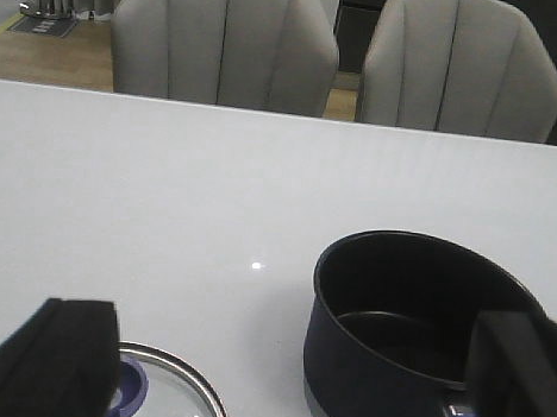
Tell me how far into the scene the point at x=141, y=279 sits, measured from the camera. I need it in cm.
roughly 51.8 cm
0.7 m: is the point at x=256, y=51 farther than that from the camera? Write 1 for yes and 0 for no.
1
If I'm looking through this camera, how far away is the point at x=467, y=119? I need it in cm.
roughly 139.3 cm
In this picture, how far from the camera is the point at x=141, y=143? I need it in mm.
roughly 751 mm
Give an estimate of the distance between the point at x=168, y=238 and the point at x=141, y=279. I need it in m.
roughly 0.071 m
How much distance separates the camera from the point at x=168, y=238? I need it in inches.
roughly 22.8 in
